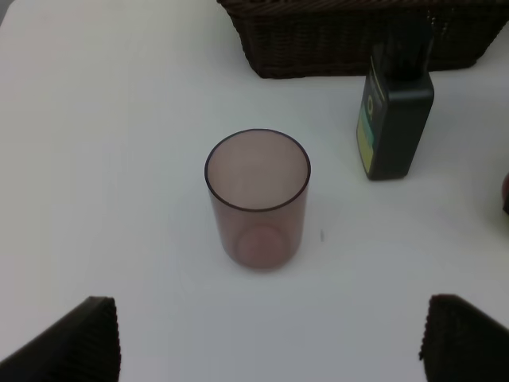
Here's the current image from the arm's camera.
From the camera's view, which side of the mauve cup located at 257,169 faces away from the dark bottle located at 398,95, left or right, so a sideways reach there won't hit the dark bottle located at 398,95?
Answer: left
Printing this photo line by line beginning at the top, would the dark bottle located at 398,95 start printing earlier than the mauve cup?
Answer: yes
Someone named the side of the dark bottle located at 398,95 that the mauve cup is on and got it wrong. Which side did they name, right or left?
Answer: right
